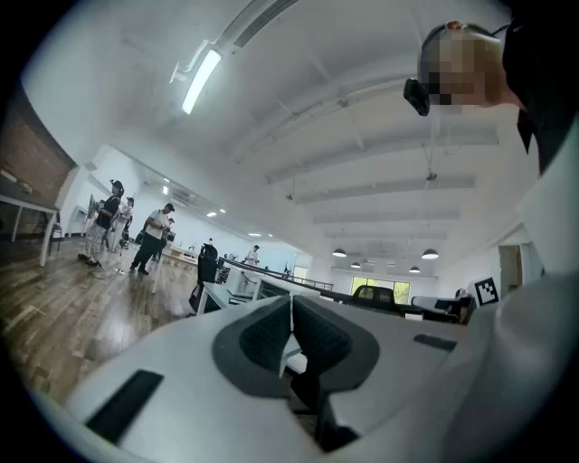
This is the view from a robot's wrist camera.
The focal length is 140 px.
Along the camera's viewing axis, the spot at pixel (x=335, y=155) is 2.69 m out.
Measured from the camera, the closer of the spot at pixel (x=381, y=147) and the spot at pixel (x=200, y=142) is the spot at pixel (x=381, y=147).
Relative to the camera, the spot at pixel (x=357, y=171) sits at a depth of 3.00 m.
Seen from the camera, of the spot at pixel (x=275, y=232) and the spot at pixel (x=295, y=139) the further one is the spot at pixel (x=275, y=232).
The segment joining the spot at pixel (x=295, y=139) and the spot at pixel (x=381, y=147) has a length of 1.71 m.
The spot at pixel (x=317, y=152) lies at roughly 2.74 m from the camera.
